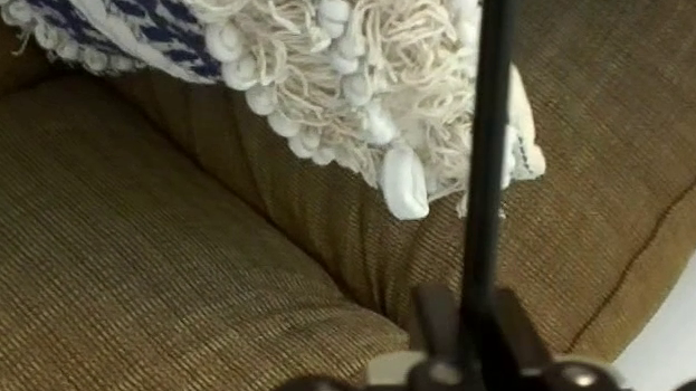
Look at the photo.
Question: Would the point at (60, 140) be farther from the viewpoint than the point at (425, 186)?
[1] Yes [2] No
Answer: 1

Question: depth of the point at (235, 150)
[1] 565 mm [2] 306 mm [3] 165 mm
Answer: 1

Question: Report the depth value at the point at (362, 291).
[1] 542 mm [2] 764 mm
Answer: 1

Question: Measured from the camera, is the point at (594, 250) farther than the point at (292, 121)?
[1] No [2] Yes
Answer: 2

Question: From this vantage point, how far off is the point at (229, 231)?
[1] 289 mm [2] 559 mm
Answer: 2

